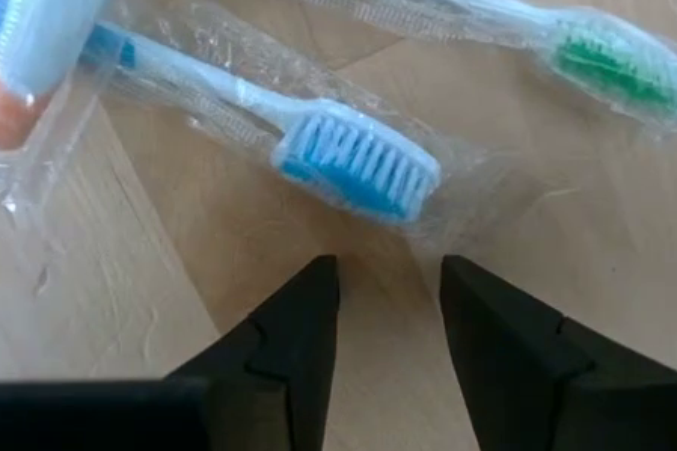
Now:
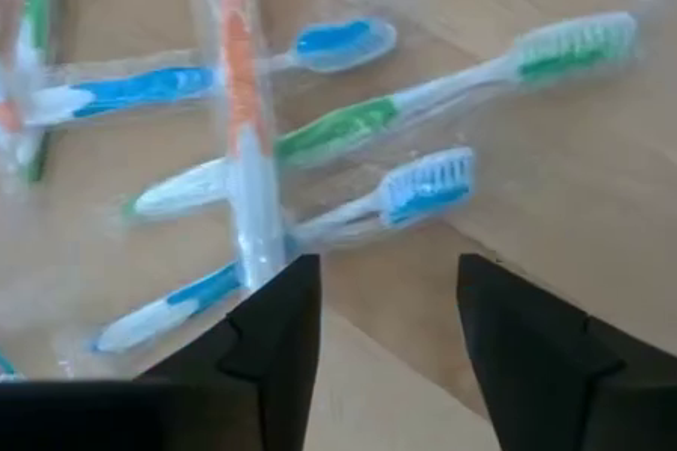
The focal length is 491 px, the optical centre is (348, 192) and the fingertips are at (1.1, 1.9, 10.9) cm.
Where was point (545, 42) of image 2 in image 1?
[617, 33]
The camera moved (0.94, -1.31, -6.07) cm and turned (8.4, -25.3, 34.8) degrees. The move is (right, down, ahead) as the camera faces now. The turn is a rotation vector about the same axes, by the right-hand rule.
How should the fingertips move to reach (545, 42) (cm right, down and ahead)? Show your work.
Match in image 1: (617, 33)
Lens distortion: small
Corrected for the turn = (617, 33) rotated by (-8.4, 25.3, -34.8) degrees = (770, -169)
Parallax in x = 770 - 545 = 225 px
Pixels from centre = 770 - 348 = 422 px
Depth = (focal length * move right - pixels from centre * move ahead) / parallax = (491 * 0.94 - 422 * (-6.07)) / 225 = (461.54 - (-2561.54)) / 225 = 3023.08 / 225 = 13.4 cm
Right of the camera = (x - centre x) * depth / focal length = (545 - 348) * 13.4 / 491 = 5.4 cm
Down from the camera = (y - centre y) * depth / focal length = (42 - 192) * 13.4 / 491 = -4.1 cm
From the fingertips = (right, down, depth) - fingertips = (5.4, -4.1, 13.4) - (1.1, 1.9, 10.9) = (4.3, -6.0, 2.5) cm
Would the fingertips close on that exact spot? no
